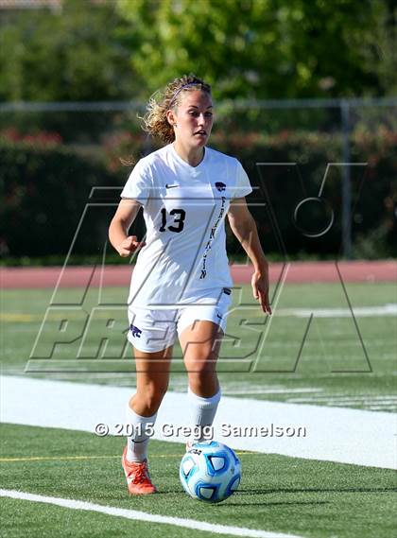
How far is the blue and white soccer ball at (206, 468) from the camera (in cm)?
1325.8
